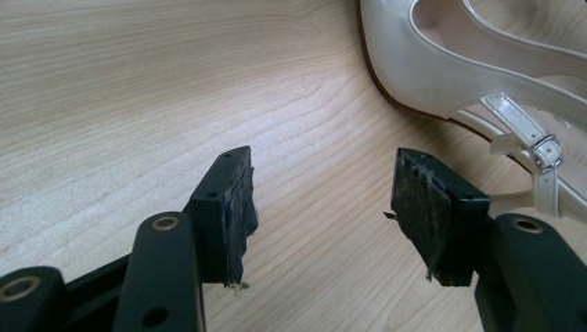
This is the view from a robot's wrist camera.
Distance from camera: which is greater, the point at (468, 18) or the point at (440, 231)? Format: JSON
=> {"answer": "point at (468, 18)"}
Distance from camera: which is greater, the point at (172, 249) or the point at (324, 139)? Format: JSON
=> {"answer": "point at (324, 139)"}
Check: the point at (370, 277) nearer than 10 cm to camera? Format: JSON
=> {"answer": false}
What's the distance from my viewpoint to the point at (157, 139) (cm)? Format: JSON
=> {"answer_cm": 13.6}
Is the gap between the camera and the point at (93, 86) smaller than 8 cm? Format: JSON
=> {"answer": false}
what is distance between the point at (468, 18) and the point at (324, 139)
In cm, please. Format: JSON
=> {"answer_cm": 13.5}
